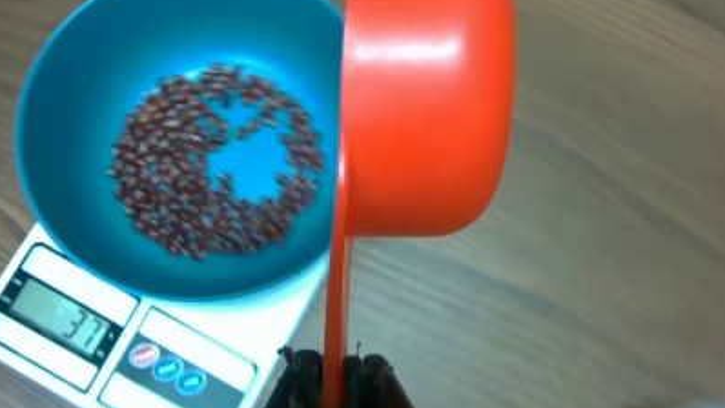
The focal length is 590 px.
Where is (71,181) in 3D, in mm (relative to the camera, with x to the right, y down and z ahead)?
(-142, -11, 287)

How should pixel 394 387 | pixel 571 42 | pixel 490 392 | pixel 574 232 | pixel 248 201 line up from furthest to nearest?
pixel 571 42 → pixel 574 232 → pixel 490 392 → pixel 248 201 → pixel 394 387

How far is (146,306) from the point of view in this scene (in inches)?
12.62

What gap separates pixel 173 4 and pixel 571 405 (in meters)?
0.317

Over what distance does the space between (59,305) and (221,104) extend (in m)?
0.139

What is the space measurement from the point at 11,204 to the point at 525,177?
318 mm

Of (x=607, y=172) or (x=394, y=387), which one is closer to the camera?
(x=394, y=387)

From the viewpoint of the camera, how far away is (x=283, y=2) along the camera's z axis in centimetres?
29.6

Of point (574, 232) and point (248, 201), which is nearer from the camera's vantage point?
point (248, 201)

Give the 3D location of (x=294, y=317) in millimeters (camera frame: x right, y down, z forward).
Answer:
(-37, 62, 328)

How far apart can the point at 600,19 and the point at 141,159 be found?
33.5 cm

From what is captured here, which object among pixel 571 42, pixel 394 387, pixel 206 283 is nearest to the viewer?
pixel 394 387

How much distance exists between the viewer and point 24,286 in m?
0.320

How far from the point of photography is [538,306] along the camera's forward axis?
36.9 centimetres

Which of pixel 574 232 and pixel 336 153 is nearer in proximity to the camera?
pixel 336 153

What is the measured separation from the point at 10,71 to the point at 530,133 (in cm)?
34.1

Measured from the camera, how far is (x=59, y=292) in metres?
0.320

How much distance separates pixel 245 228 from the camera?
317mm

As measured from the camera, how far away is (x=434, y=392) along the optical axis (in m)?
0.349

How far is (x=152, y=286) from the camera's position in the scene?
26.7 cm

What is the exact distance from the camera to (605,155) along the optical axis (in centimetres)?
40.1

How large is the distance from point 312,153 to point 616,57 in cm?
24.4

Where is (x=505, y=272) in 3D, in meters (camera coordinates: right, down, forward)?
(0.089, 0.042, 0.372)
